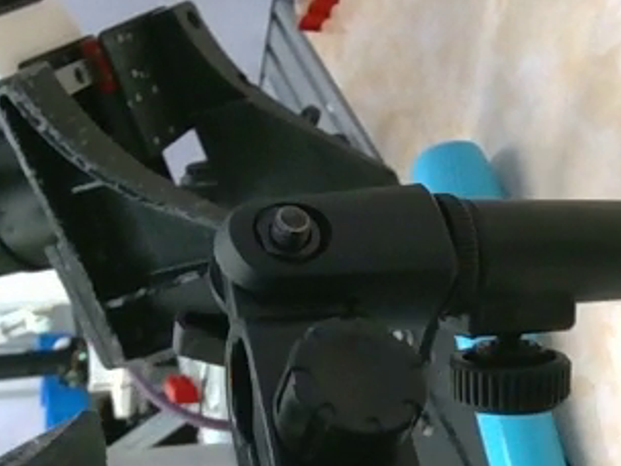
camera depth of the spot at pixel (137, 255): 297 mm
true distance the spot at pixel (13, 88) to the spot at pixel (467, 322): 179 mm
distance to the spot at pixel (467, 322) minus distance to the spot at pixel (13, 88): -129 mm
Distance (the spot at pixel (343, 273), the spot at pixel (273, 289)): 10 mm
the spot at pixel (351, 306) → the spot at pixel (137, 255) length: 181 mm
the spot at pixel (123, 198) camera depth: 291 mm
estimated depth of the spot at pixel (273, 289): 123 mm
